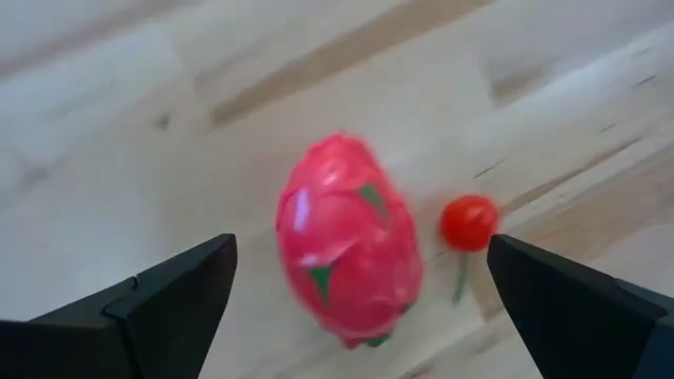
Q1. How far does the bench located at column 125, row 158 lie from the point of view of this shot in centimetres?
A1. 12.4 centimetres

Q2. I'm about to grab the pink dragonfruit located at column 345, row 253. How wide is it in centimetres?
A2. 4.5 centimetres

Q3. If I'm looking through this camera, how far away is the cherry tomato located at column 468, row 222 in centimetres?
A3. 13.5 centimetres

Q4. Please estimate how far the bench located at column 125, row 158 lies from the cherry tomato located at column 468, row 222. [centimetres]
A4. 13.1 centimetres

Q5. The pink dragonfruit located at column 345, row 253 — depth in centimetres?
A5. 9.8 centimetres

